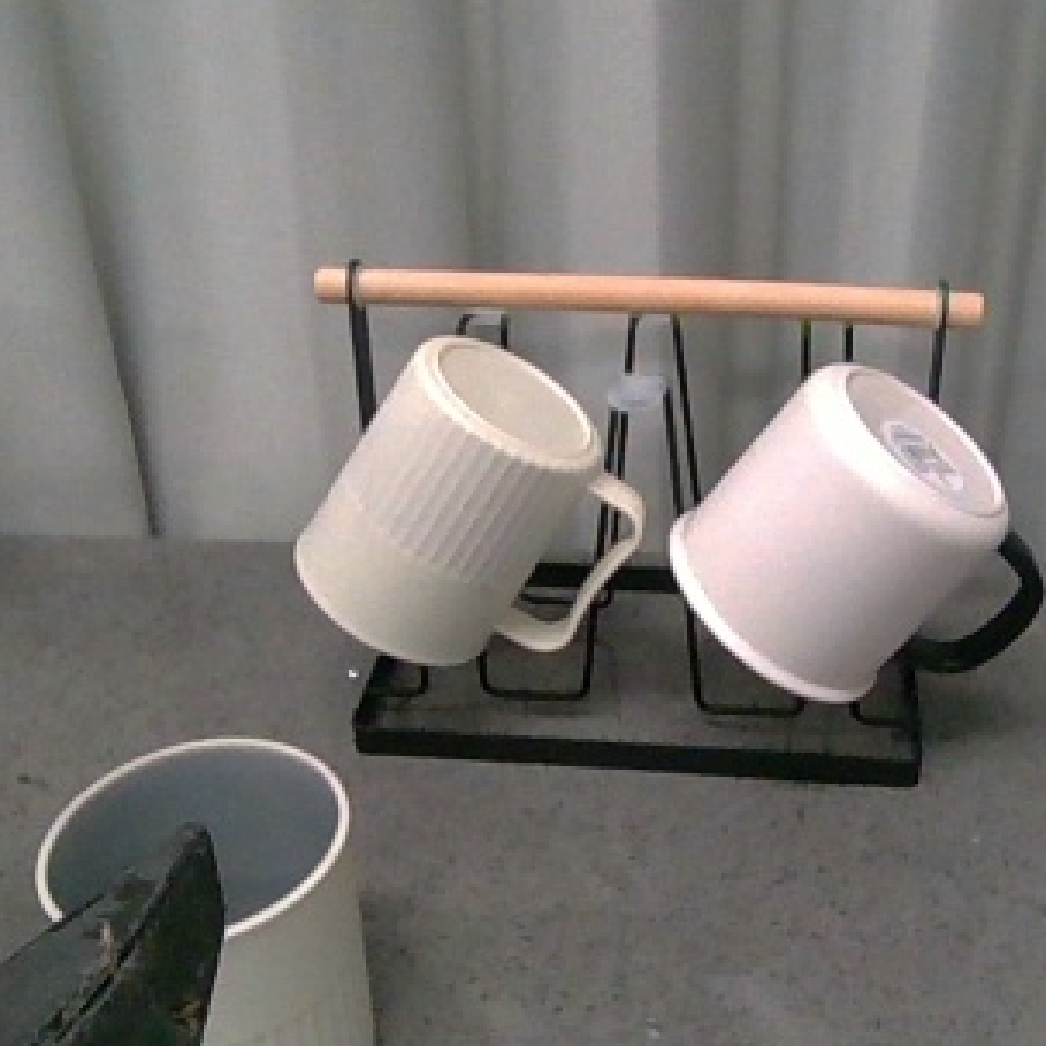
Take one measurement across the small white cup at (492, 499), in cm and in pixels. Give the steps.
Actual size ≈ 11.5 cm
Endpoints: (394, 653), (564, 390)
Size in the image = √((564 - 394)² + (653 - 390)²) = 313 px
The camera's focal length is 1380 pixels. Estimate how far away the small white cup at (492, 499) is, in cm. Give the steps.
Depth = focal length · actual size / size in the image = 1380 · 11.5 / 313 = 50.7 cm
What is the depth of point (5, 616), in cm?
63.9
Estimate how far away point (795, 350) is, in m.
0.56
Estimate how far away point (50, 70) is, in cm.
59.2
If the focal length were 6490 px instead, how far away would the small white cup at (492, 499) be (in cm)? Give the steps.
Depth = focal length · actual size / size in the image = 6490 · 11.5 / 313 = 238.5 cm
